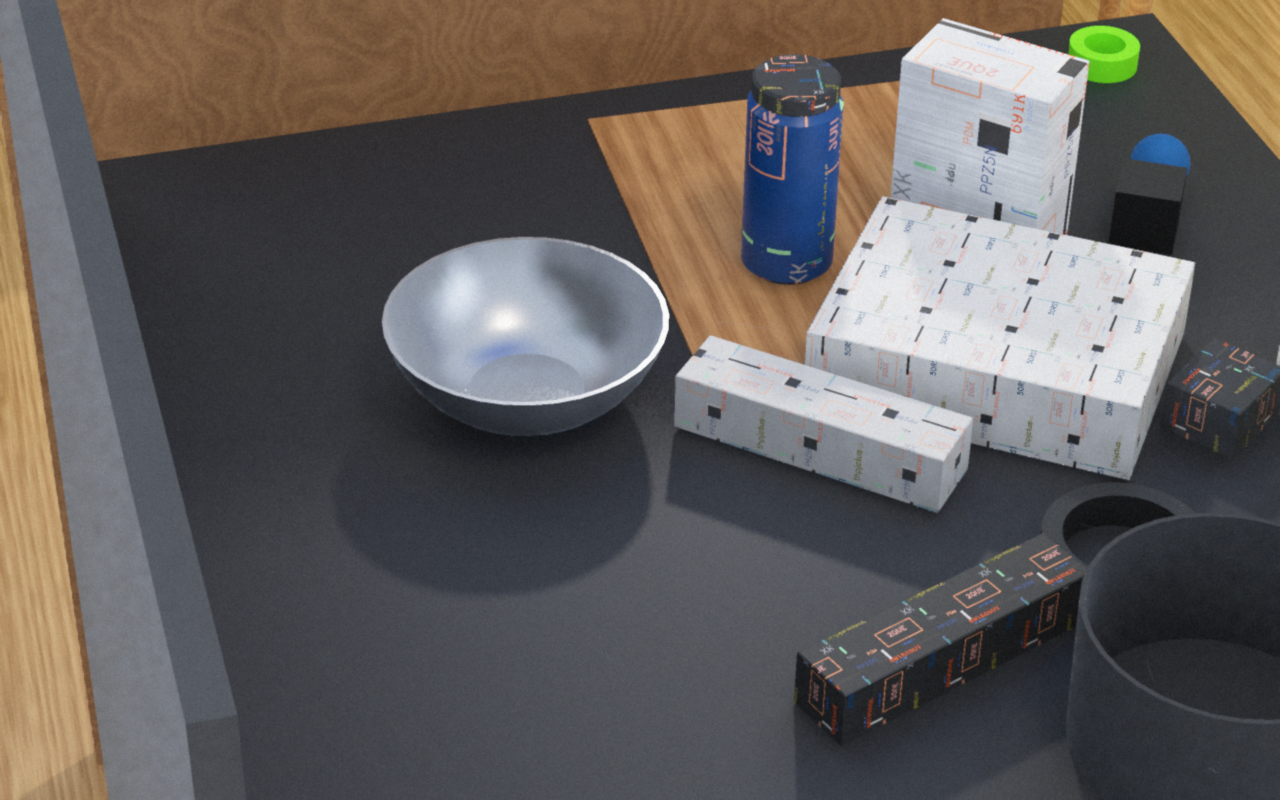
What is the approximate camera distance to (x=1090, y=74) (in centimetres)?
213.2

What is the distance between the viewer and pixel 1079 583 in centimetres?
162.1

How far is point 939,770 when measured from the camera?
1549mm

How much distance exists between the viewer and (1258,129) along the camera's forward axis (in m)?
3.546

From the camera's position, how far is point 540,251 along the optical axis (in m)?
1.851

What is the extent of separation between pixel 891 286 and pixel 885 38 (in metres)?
0.623

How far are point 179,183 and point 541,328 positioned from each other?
0.324m

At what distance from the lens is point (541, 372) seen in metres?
1.827

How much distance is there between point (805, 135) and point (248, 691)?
0.532m

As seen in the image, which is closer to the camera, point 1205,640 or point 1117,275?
point 1205,640

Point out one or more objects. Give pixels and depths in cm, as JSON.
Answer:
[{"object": "box", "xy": [823, 423], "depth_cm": 172.4}]

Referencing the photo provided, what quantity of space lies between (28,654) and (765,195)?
117.9 cm

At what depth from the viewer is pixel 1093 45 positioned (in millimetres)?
2161

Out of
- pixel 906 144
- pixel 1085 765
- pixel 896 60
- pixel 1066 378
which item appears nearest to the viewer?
pixel 1085 765

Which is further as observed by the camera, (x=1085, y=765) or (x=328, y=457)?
(x=328, y=457)

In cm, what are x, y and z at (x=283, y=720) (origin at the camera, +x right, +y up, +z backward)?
(-20.1, -18.0, -157.3)

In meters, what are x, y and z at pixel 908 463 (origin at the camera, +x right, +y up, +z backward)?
(0.164, -0.039, -1.710)

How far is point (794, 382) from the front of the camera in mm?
1756
